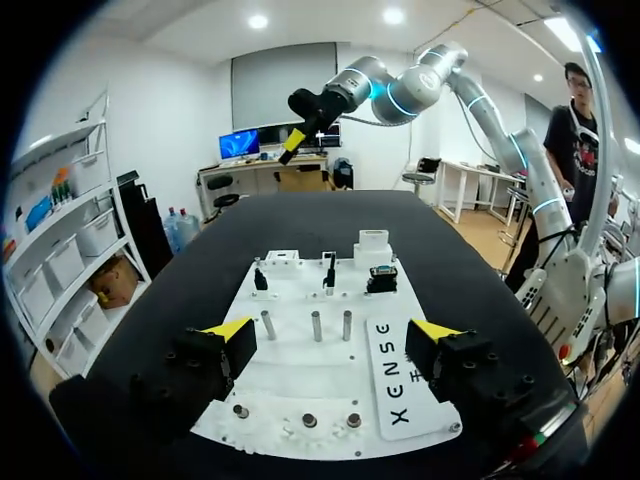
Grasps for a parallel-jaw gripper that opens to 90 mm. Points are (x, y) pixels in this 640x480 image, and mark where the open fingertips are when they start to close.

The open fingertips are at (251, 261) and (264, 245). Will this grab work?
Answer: No

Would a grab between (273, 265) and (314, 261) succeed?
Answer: No

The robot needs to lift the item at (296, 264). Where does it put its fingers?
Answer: [[259, 264], [308, 262]]

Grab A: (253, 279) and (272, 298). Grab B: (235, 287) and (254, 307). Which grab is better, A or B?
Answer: A

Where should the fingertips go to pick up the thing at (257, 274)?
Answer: [[254, 302], [267, 275]]

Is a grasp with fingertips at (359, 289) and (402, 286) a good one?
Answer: Yes

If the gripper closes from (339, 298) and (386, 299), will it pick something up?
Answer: No

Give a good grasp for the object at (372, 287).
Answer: [[353, 286], [408, 287]]

